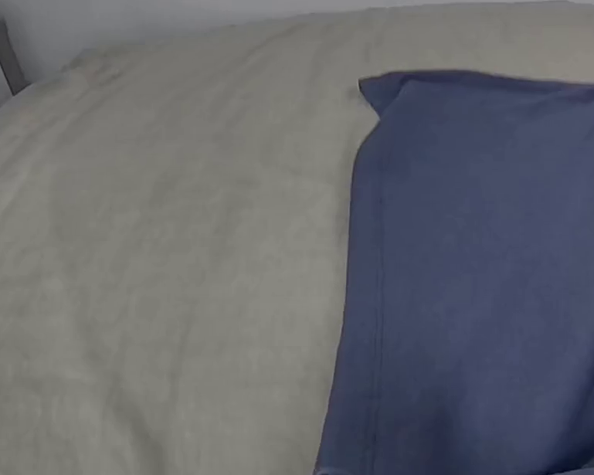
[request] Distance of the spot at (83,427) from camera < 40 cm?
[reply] yes
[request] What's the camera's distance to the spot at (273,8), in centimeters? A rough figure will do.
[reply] 106 cm
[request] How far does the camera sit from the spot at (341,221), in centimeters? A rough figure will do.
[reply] 27 cm
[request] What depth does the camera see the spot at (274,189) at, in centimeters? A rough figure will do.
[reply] 32 cm
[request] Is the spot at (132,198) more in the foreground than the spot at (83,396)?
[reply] no
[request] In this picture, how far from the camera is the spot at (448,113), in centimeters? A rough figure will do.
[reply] 34 cm
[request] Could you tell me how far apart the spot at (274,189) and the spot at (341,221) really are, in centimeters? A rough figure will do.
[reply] 7 cm
